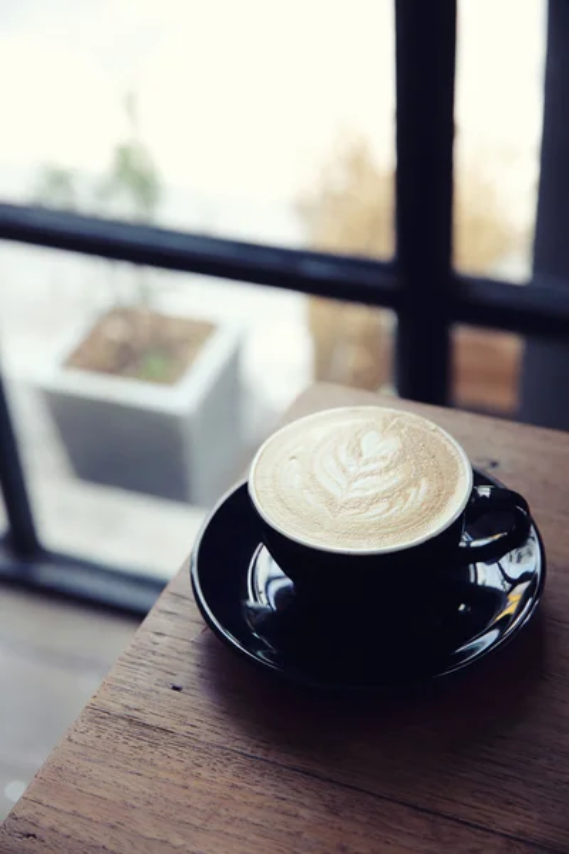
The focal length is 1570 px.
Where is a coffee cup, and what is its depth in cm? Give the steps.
Location: (376, 505)
Endpoints: (248, 486), (529, 525)
Span in pixels = √((529 − 248)² + (525 − 486)²) = 284 px
Physical span ≈ 12.4 cm
Depth = focal length × physical span / span in pixels = 1570 × 12.4 / 284 = 68.5 cm
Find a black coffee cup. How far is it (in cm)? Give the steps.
Location: (400, 560)
Endpoints: (283, 571), (528, 525)
Span in pixels = √((528 − 283)² + (571 − 525)²) = 249 px
Physical span ≈ 10.7 cm
Depth = focal length × physical span / span in pixels = 1570 × 10.7 / 249 = 67.5 cm
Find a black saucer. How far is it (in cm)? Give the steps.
Location: (359, 629)
Endpoints: (197, 598), (527, 621)
Span in pixels = √((527 − 197)² + (621 − 598)²) = 331 px
Physical span ≈ 14.6 cm
Depth = focal length × physical span / span in pixels = 1570 × 14.6 / 331 = 69.3 cm
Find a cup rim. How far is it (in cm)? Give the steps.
Location: (367, 550)
Endpoints: (248, 487), (472, 487)
Span in pixels = 472 − 248 = 224 px
Physical span ≈ 9.4 cm
Depth = focal length × physical span / span in pixels = 1570 × 9.4 / 224 = 65.9 cm
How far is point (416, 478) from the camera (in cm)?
69.4
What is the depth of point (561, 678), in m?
0.683
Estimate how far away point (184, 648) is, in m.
0.710
